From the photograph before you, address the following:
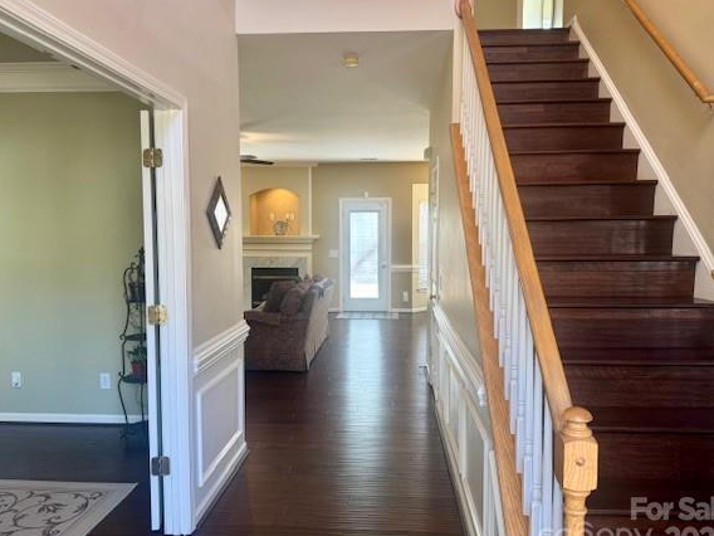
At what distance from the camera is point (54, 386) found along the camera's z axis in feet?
12.3

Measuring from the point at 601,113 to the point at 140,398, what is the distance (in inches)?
152

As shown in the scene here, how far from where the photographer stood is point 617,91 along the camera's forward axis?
3.18 meters

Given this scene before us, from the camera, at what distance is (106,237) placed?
3683mm

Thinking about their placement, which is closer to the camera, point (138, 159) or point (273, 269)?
point (138, 159)

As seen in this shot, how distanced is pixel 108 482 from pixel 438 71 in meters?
3.53

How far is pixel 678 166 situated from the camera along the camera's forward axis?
252 centimetres

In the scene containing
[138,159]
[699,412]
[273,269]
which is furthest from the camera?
[273,269]

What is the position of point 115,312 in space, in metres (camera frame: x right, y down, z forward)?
(-1.83, 0.34, 3.71)

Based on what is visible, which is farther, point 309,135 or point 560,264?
point 309,135

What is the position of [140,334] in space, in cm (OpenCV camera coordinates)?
(-155, 47, 351)

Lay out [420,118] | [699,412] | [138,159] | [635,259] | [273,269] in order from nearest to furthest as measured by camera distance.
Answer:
[699,412] < [635,259] < [138,159] < [420,118] < [273,269]

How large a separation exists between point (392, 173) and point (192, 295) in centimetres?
710

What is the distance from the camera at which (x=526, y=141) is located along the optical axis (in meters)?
3.07

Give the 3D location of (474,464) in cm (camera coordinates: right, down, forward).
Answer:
(53, 88, 220)

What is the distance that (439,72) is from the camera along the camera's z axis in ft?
12.1

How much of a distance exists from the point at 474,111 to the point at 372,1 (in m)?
1.23

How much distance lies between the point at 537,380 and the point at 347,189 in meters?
8.09

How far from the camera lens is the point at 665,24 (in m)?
2.64

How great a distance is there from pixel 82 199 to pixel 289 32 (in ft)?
6.51

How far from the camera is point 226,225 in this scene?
289 centimetres

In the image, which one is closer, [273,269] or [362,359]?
[362,359]

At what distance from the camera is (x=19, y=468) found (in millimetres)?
3061
